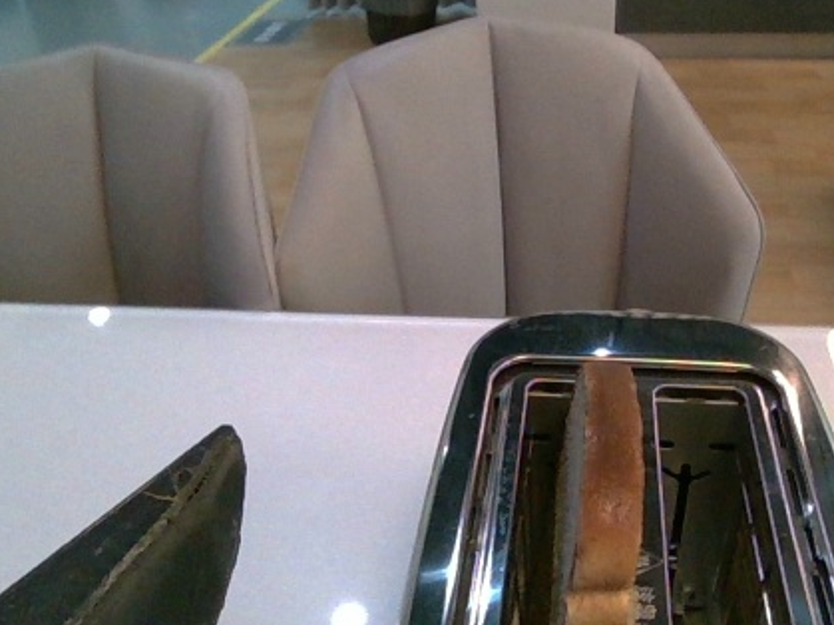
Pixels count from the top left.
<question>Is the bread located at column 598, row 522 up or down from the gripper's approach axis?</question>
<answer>down</answer>
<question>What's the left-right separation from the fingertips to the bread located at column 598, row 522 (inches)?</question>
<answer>right 0.7 inches</answer>
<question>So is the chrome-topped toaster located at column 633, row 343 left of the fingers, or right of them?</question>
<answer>right</answer>
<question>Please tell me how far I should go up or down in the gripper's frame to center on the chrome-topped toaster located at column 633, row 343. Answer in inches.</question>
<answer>down 5.2 inches</answer>
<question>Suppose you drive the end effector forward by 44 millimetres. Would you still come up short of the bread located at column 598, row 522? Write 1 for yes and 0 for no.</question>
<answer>1</answer>
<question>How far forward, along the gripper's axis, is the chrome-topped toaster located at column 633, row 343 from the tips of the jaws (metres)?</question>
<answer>0.217 metres</answer>
